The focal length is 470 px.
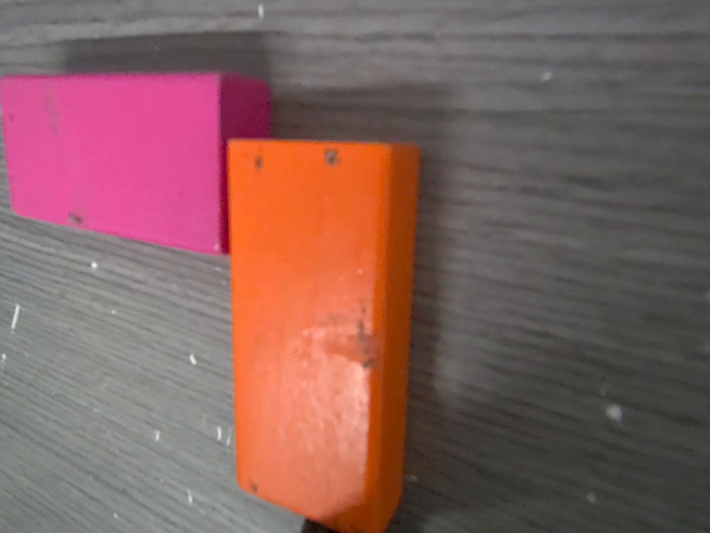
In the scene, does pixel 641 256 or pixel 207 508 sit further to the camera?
pixel 207 508

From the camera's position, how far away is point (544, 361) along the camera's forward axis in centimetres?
7.5

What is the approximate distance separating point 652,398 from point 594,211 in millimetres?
27

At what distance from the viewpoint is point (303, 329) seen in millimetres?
74

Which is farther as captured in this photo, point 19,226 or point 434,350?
point 19,226

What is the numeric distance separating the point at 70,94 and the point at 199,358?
0.06m

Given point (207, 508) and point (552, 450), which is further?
point (207, 508)

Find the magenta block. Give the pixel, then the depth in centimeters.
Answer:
[115, 158], 8.5 centimeters

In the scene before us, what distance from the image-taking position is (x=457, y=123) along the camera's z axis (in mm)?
72

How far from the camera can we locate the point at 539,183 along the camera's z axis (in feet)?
0.23

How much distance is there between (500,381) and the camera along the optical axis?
79mm

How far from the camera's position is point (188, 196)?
0.08 m

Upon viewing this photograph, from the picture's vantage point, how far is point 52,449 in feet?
0.46

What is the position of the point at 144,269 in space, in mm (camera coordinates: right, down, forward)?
(-49, 1, 108)

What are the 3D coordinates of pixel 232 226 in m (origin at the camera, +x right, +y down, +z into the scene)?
(-0.020, -0.006, 0.075)

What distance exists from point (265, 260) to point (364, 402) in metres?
0.03

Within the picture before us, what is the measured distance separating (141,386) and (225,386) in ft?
0.09

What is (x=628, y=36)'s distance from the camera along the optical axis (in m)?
0.06
